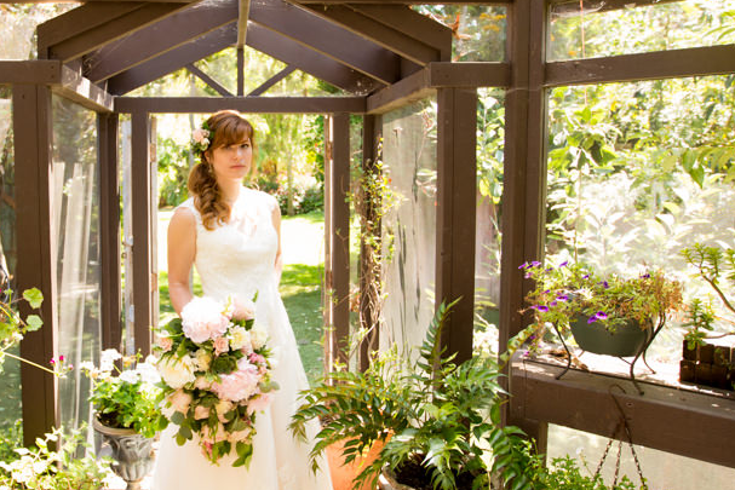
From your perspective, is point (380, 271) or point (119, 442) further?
point (380, 271)

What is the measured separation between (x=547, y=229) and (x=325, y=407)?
1.15 meters

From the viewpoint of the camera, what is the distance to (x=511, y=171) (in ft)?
9.53

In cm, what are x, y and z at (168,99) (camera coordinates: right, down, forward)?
(-129, -95, 435)

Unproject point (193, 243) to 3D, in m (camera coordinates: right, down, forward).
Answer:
(-0.72, -0.01, 2.78)

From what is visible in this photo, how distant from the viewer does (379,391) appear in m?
2.58

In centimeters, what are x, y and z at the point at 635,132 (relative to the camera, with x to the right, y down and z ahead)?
(94, -42, 276)

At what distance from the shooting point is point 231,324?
234 cm

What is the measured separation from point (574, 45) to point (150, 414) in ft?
7.07

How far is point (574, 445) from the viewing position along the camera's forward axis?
3075 millimetres

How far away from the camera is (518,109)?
113 inches

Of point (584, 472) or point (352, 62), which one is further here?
point (352, 62)

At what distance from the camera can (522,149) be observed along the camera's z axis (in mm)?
2895

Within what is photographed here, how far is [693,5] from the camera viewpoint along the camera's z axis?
8.54 ft

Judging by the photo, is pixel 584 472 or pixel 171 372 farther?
pixel 584 472

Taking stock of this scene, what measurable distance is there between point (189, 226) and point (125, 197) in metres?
2.04

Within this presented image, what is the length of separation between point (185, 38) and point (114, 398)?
73.7 inches

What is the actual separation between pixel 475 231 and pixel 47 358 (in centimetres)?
184

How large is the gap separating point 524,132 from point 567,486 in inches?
51.4

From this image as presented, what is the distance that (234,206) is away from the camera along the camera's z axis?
2869 millimetres

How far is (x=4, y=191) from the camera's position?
2761mm

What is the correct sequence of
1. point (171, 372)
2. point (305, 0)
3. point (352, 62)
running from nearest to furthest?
1. point (171, 372)
2. point (305, 0)
3. point (352, 62)

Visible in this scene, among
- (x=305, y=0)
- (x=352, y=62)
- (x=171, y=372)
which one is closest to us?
(x=171, y=372)
